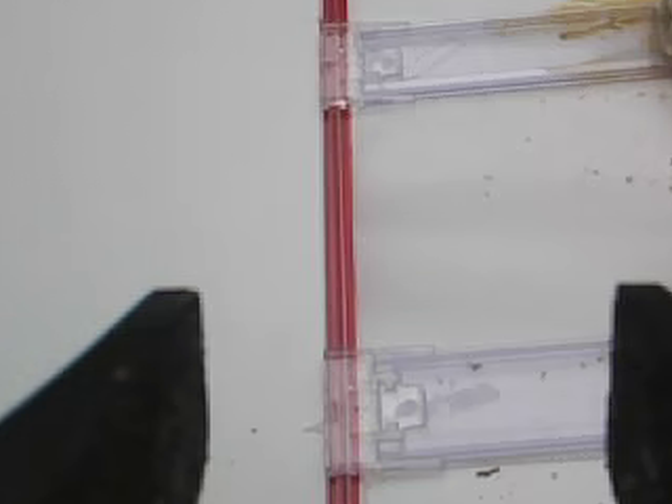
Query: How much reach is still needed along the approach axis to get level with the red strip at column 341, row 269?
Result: 19.1 cm or so.
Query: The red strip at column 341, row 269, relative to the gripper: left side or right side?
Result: Confirmed: left.
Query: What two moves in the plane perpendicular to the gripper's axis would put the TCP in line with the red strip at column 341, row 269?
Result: Move 1.9 cm left and 9.6 cm down.
